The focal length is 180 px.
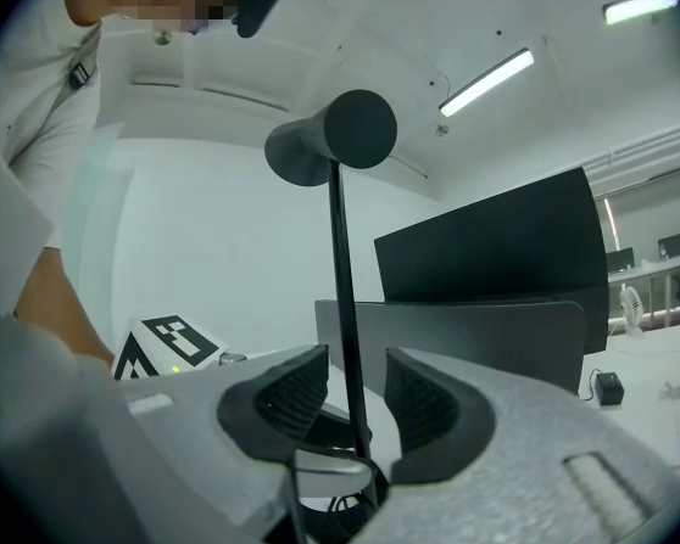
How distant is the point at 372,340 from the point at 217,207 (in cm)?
162.0

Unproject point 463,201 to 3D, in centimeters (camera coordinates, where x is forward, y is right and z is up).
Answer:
(256.8, 207.4, 117.3)

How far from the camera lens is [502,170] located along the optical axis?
75.83 inches

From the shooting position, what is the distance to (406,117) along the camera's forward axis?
6.731 ft

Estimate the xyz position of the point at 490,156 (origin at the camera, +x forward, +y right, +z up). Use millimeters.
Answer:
(2035, 2362, 1806)

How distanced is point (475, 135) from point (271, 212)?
131.16 inches

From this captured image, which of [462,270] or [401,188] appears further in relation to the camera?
[401,188]

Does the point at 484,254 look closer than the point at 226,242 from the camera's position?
Yes

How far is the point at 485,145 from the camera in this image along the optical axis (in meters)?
2.05

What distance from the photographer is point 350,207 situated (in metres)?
2.00

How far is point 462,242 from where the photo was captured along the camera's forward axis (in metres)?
0.39

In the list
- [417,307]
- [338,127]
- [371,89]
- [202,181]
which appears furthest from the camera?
[371,89]

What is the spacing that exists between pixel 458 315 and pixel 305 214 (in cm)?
169.6

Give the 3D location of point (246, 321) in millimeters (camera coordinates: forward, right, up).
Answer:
(1376, -741, -402)

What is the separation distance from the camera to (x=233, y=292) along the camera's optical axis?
1360mm

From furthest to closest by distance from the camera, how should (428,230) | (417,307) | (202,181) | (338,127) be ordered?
(202,181), (428,230), (417,307), (338,127)

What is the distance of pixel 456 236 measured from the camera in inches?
15.83

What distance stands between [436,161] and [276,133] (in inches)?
147.71

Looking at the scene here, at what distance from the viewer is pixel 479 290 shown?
0.37m

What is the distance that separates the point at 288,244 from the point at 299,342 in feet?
2.87

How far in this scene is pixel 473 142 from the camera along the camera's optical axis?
7.276ft

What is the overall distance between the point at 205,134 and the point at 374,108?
2534 mm
